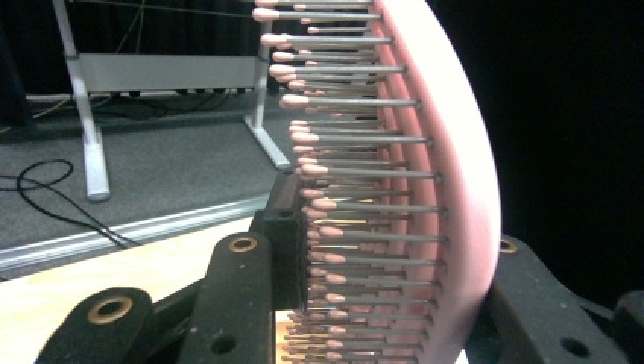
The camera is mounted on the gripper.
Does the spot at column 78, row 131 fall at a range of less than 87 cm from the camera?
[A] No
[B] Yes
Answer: A
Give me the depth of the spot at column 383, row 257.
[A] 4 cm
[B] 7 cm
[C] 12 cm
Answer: B
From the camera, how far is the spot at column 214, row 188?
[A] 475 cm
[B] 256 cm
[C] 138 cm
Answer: C
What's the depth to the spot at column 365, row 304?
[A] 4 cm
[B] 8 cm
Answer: B
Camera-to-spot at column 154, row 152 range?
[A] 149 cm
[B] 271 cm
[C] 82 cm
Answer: A
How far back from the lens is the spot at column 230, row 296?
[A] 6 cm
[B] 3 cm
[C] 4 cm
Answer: A
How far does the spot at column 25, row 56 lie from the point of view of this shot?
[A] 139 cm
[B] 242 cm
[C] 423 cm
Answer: A
